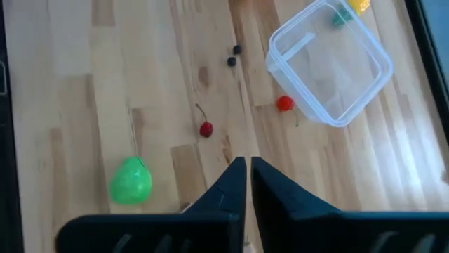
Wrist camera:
Which way, left or right, would the green toy pear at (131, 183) travel in the picture if someone kicked it straight away from the small red stemmed fruit at (206, 128)? -> left
If the gripper's shell got scuffed by the green toy pear, which side, left or right in the camera's view, would the scuff least likely be on? -> right
